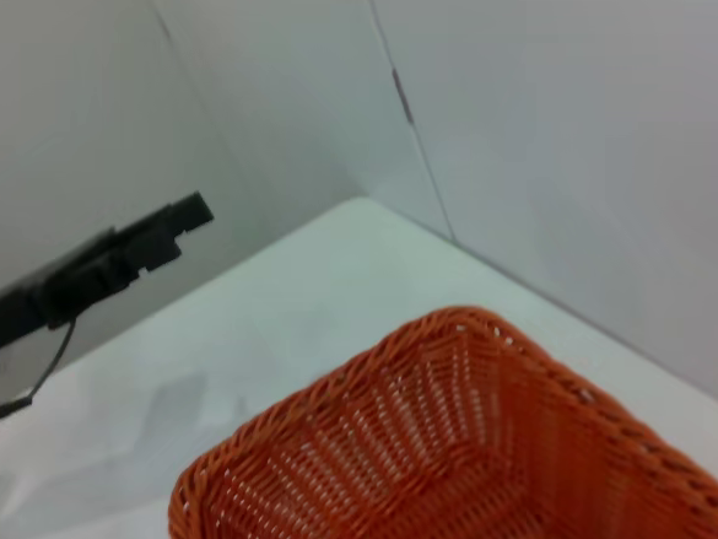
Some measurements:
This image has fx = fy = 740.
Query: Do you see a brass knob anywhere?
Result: nope
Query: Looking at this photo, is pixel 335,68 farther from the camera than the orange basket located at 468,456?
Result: yep
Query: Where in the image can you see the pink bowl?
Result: There isn't a pink bowl in this view.
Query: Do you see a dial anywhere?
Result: nope
